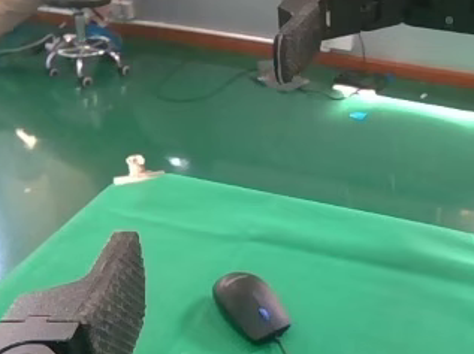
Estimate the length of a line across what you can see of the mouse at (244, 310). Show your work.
Real size ~ 6.1 cm
Endpoints: (230, 323), (272, 288)
Apparent size = sqrt((272 - 230)**2 + (323 - 288)**2) = 55 px
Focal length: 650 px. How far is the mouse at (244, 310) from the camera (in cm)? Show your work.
Distance from the camera = focal length * real size / apparent size = 650 * 6.1 / 55 = 72.1 cm
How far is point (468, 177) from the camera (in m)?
2.540
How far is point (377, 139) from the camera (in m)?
2.805
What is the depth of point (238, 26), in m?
3.648
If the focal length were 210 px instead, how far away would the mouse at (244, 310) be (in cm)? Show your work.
Distance from the camera = focal length * real size / apparent size = 210 * 6.1 / 55 = 23.3 cm
